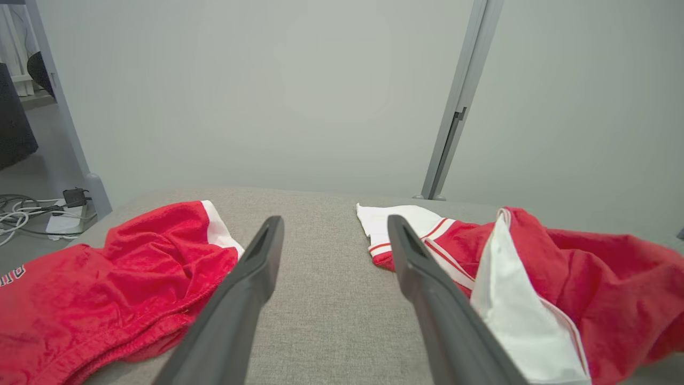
How far from the camera would you say the held garment at pixel x=538, y=286 is in mm? No need to be exact.

222 mm

depth of the red shorts-like garment at pixel x=107, y=289
I need it in mm. No need to be exact.

201 mm

Who's farther from the camera here, the point at x=52, y=221 or the point at x=192, y=358?

the point at x=52, y=221

From the camera's viewpoint, is the point at x=359, y=17 closer in than the point at x=344, y=315? Return a boolean.

false

